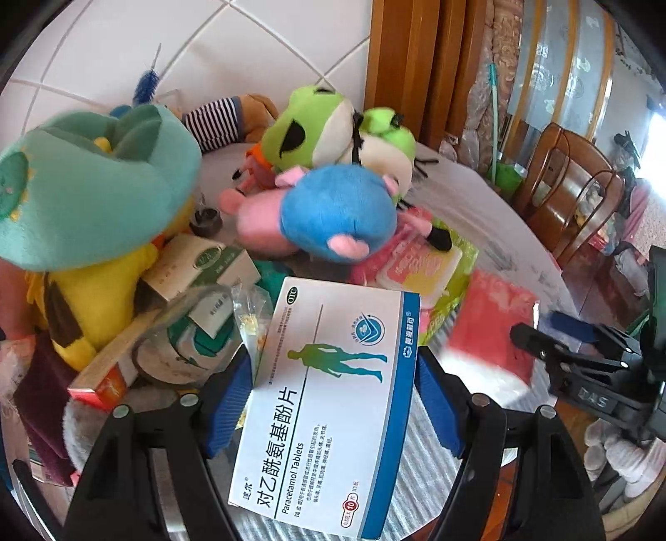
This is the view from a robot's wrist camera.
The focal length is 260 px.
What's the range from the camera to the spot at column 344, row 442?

87mm

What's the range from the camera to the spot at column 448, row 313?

226mm

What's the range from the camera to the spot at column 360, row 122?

267mm

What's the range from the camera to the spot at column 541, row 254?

336mm

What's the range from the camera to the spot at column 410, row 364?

104mm

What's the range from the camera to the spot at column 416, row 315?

118mm

